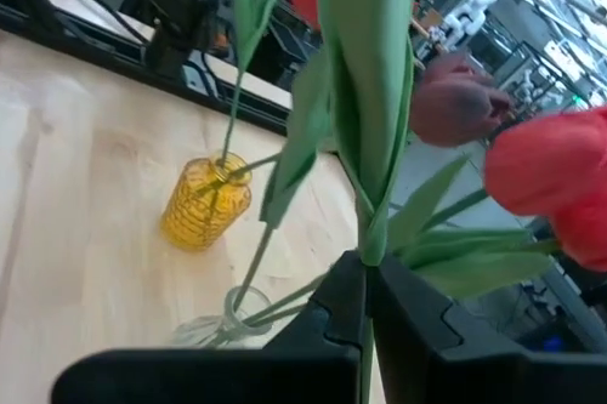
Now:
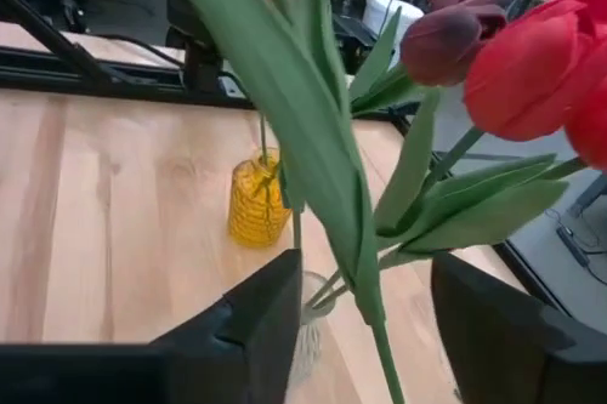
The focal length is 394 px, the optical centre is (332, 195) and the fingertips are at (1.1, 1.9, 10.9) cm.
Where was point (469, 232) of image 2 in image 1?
[441, 281]
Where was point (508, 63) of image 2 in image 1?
[539, 151]
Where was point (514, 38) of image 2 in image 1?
[545, 131]
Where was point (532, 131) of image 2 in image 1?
[536, 211]
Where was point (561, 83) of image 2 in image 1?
[582, 180]
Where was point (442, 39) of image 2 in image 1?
[455, 108]
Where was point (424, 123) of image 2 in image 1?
[442, 178]
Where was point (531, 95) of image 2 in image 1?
[551, 183]
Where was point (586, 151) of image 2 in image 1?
[568, 237]
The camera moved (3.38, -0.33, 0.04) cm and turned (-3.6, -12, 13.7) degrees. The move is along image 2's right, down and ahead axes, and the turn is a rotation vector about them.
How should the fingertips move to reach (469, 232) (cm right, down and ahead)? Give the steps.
Same point in image 1: (441, 281)
Lens distortion: small
Without the rotation = (441, 281) rotated by (3.6, 12, -13.7) degrees = (551, 221)
Shift in x = 551 − 469 = 82 px
Pixels from centre = 551 − 332 = 219 px
Depth = (focal length × move right − pixels from centre × move ahead) ÷ shift = (394 × 3.38 − 219 × 0.04) ÷ 82 = (1331.72 − 8.76) ÷ 82 = 1322.96 ÷ 82 = 16.1 cm
Right of the camera = (x − centre x) × depth ÷ focal length = (469 − 332) × 16.1 ÷ 394 = 5.6 cm
Down from the camera = (y − centre y) × depth ÷ focal length = (232 − 195) × 16.1 ÷ 394 = 1.5 cm
From the fingertips = (right, down, depth) − fingertips = (5.6, 1.5, 16.1) − (1.1, 1.9, 10.9) = (4.5, -0.4, 5.2) cm
Would the fingertips close on that exact spot? no
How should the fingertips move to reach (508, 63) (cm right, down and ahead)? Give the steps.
Same point in image 1: (539, 151)
Lens distortion: small
Without the rotation = (539, 151) rotated by (3.6, 12, -13.7) degrees = (639, 51)
Shift in x = 639 − 508 = 131 px
Pixels from centre = 639 − 332 = 307 px
Depth = (focal length × move right − pixels from centre × move ahead) ÷ shift = (394 × 3.38 − 307 × 0.04) ÷ 131 = (1331.72 − 12.28) ÷ 131 = 1319.44 ÷ 131 = 10.1 cm
Right of the camera = (x − centre x) × depth ÷ focal length = (508 − 332) × 10.1 ÷ 394 = 4.5 cm
Down from the camera = (y − centre y) × depth ÷ focal length = (63 − 195) × 10.1 ÷ 394 = -3.4 cm
From the fingertips = (right, down, depth) − fingertips = (4.5, -3.4, 10.1) − (1.1, 1.9, 10.9) = (3.4, -5.3, -0.8) cm
Would the fingertips close on that exact spot? no
